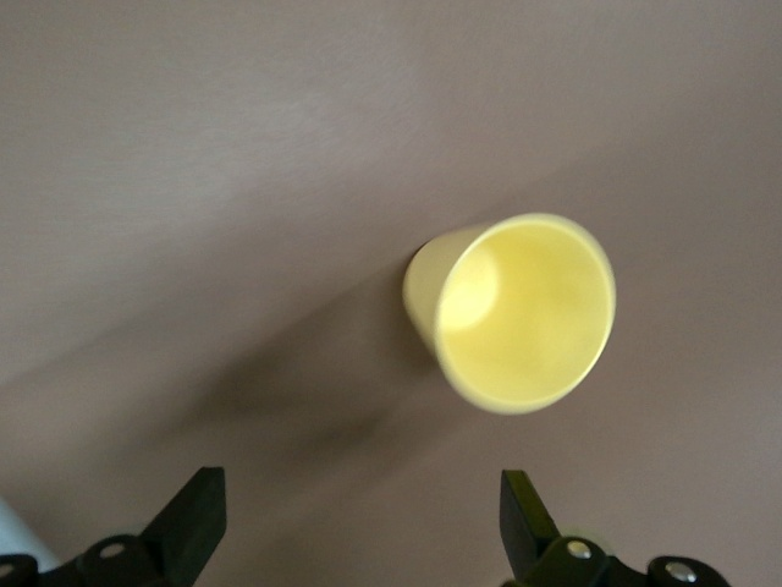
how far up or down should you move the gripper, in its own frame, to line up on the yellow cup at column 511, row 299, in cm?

It's 5.4 cm up.

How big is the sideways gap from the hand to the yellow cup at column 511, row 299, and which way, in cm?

7.2 cm right.

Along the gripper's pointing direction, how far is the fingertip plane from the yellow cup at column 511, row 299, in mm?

About 91 mm, forward only.

